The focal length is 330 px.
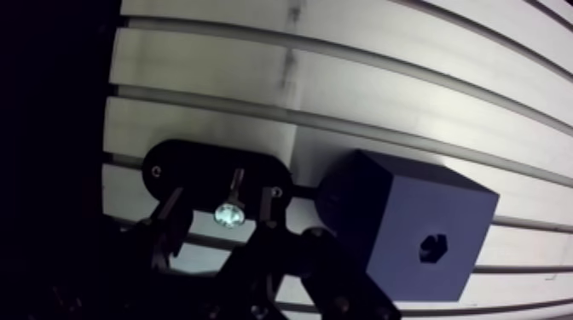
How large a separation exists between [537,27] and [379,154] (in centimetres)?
19.6

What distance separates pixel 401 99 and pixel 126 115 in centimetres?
19.3

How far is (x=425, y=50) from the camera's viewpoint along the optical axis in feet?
0.676

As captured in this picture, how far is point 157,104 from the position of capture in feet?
0.685

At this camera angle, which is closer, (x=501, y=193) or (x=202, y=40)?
(x=202, y=40)

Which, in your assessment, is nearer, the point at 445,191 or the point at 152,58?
the point at 445,191

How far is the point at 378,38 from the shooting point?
203 mm

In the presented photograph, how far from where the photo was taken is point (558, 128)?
0.755 feet

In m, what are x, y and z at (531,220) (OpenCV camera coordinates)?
(0.243, 0.050, 0.249)

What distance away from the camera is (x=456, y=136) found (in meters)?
0.222

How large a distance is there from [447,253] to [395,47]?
0.457 feet

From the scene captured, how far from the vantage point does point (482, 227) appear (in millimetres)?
163

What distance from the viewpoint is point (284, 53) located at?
20.4 cm

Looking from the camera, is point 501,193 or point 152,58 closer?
point 152,58

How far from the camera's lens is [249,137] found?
0.713ft

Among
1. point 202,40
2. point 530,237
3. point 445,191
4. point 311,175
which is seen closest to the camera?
point 445,191

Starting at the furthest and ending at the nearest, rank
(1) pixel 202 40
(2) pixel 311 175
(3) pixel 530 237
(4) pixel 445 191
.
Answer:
(3) pixel 530 237, (2) pixel 311 175, (1) pixel 202 40, (4) pixel 445 191

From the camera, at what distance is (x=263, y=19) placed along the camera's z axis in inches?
7.80

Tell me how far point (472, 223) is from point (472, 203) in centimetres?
1.2

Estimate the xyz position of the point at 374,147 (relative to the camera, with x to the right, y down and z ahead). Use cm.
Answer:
(6.4, -1.5, 22.3)

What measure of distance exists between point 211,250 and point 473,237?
0.181 m

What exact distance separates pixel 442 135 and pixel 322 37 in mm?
113

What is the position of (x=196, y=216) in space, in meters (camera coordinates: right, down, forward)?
(-0.062, 0.034, 0.228)
